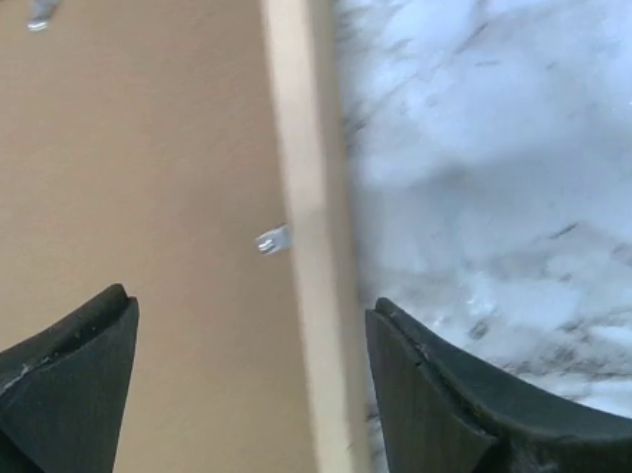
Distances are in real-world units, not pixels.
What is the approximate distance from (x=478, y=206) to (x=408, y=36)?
0.059m

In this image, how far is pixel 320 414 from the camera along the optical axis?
226mm

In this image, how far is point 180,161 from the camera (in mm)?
228

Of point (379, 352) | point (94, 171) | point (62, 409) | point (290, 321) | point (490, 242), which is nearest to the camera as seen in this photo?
point (62, 409)

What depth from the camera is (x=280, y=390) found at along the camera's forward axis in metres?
0.237

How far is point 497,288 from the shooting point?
19.4 cm

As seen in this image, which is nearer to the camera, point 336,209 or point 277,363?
point 336,209

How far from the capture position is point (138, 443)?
0.918 ft

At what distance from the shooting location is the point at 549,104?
17.3cm

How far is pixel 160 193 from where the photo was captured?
0.238 metres

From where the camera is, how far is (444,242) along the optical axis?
19.6 cm

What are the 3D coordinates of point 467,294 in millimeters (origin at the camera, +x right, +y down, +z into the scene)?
(52, 20, 198)

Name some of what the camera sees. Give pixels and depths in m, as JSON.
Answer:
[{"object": "backing board", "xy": [65, 177], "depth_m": 0.258}, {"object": "rail", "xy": [303, 177], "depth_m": 0.209}]

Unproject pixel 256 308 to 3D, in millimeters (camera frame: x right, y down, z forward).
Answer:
(-24, 30, 231)

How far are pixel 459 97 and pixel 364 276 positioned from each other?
7.1cm

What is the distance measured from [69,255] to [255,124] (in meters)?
0.124

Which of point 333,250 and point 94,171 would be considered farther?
point 94,171

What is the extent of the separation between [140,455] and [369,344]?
190 mm
